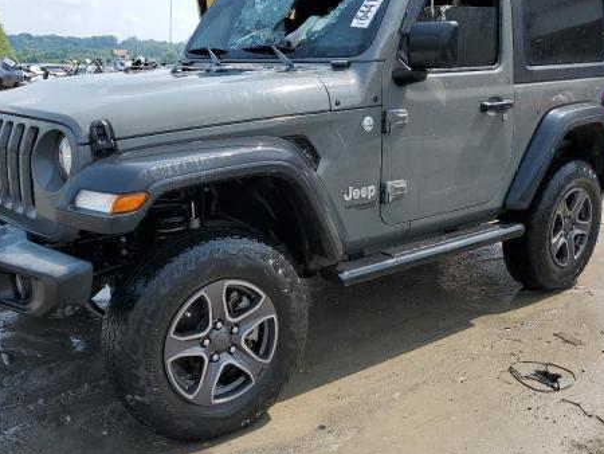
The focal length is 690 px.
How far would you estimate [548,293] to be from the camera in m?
4.92

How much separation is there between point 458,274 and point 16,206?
11.2 feet

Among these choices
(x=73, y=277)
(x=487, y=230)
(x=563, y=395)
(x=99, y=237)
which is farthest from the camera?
(x=487, y=230)

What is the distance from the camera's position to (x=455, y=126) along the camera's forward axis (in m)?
3.88

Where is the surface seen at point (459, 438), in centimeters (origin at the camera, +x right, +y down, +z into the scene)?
(69, 93, 308)

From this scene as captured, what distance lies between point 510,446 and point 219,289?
4.68ft

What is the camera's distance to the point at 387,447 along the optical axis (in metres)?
2.99

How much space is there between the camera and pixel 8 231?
110 inches

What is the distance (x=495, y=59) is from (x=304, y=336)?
6.83 feet

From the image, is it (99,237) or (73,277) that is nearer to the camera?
(73,277)

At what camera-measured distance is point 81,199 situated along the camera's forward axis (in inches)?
102

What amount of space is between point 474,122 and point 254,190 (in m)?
1.48

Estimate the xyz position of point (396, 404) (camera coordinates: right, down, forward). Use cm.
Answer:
(46, 86, 337)

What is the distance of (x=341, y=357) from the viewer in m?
3.90

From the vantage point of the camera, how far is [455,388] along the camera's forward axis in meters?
3.55

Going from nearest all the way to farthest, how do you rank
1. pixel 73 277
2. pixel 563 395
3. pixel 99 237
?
pixel 73 277
pixel 99 237
pixel 563 395

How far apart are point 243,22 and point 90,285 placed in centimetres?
226

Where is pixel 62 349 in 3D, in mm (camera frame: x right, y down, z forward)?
(-1356, 695, 3819)

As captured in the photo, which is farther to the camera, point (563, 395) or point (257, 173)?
point (563, 395)

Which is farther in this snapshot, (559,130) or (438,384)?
(559,130)

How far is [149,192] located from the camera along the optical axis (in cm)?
258

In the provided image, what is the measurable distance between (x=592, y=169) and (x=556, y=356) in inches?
65.2

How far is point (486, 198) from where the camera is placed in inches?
167
